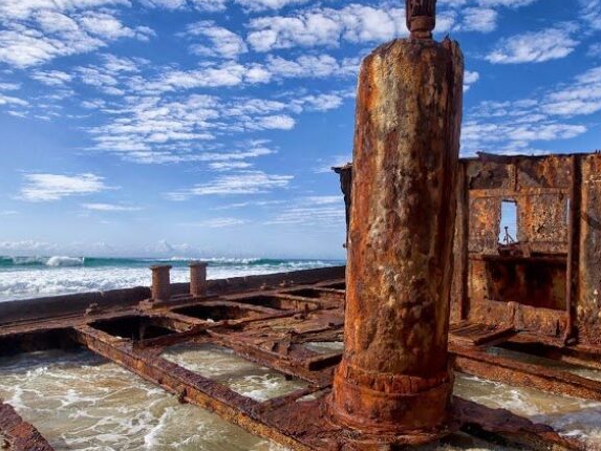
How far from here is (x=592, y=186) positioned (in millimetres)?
5626

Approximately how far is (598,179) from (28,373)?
7.96 m

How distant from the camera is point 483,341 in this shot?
5.69 meters

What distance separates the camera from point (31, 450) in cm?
317

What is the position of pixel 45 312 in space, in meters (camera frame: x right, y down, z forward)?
(-4.85, 1.67, 9.37)

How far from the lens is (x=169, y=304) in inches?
368

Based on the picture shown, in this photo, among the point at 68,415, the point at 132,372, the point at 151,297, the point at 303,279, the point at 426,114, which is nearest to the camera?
the point at 426,114

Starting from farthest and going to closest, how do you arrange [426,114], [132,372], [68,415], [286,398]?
[132,372]
[68,415]
[286,398]
[426,114]

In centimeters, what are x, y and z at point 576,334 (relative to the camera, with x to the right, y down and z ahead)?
(363, 143, 571)

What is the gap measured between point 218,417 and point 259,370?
1924 mm

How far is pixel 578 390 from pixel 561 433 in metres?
1.19

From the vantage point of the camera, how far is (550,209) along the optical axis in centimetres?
649

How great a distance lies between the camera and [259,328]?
721cm

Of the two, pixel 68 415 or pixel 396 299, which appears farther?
pixel 68 415

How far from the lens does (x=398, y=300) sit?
118 inches

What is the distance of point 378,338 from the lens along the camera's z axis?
10.0ft

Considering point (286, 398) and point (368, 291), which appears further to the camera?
point (286, 398)

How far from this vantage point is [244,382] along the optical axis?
19.6ft

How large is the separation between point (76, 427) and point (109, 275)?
33.2 metres

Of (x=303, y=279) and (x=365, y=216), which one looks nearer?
(x=365, y=216)

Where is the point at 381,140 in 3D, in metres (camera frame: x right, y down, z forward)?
(0.55, -0.58, 3.06)

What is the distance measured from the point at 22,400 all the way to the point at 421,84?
548 cm

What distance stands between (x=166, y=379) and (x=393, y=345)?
9.46 ft
